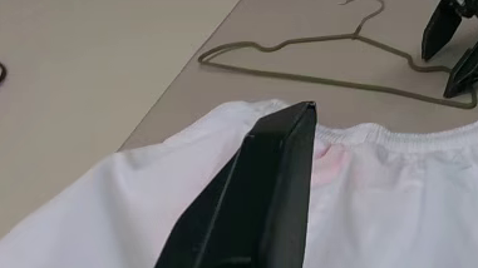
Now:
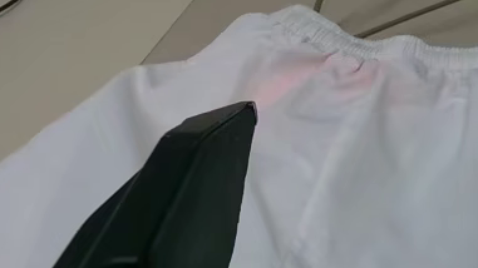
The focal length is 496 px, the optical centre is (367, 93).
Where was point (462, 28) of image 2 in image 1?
[420, 112]
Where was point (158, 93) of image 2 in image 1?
[140, 176]
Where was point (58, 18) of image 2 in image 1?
[39, 102]
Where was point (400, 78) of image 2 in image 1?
[364, 162]
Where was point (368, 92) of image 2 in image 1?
[334, 176]
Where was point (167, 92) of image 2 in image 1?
[148, 178]
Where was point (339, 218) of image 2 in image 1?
out of view
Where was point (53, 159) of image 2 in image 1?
[36, 246]
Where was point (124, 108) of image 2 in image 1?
[107, 194]
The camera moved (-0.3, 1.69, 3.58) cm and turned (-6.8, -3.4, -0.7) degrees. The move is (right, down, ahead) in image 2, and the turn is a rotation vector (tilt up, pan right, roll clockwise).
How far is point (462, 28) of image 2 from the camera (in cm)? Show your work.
In image 1: (420, 112)
Lens distortion: small
Corrected for the turn = (420, 112) rotated by (6.8, 3.4, 0.7) degrees = (450, 54)
Shift in y = 54 - 28 = 26 px
Pixels from centre = 54 - 93 = -39 px
Depth = (focal length * move down - pixels from centre * move ahead) / shift = (496 * 1.69 - (-39) * 3.58) / 26 = (838.24 - (-139.62)) / 26 = 977.86 / 26 = 37.6 cm
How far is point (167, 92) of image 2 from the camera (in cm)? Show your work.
In image 1: (148, 178)
Lens distortion: small
Corrected for the turn = (148, 178) rotated by (6.8, 3.4, 0.7) degrees = (184, 115)
Shift in y = 115 - 92 = 23 px
Pixels from centre = 115 - 93 = 22 px
Depth = (focal length * move down - pixels from centre * move ahead) / shift = (496 * 1.69 - 22 * 3.58) / 23 = (838.24 - 78.76) / 23 = 759.48 / 23 = 33.0 cm
